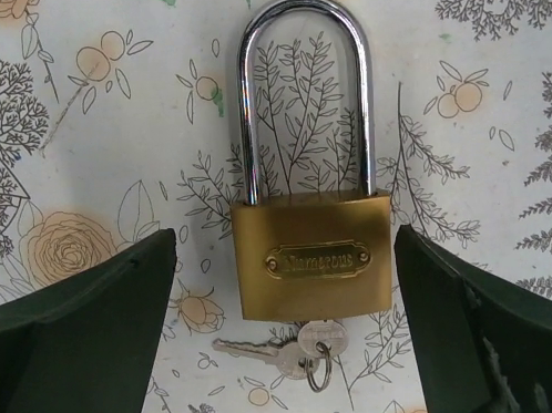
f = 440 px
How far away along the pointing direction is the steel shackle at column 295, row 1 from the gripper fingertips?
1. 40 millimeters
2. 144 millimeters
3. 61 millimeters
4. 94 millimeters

3.

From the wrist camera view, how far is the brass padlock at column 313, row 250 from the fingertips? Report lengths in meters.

0.011 meters

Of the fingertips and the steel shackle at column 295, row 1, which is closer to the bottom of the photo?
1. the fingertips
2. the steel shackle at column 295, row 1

1.

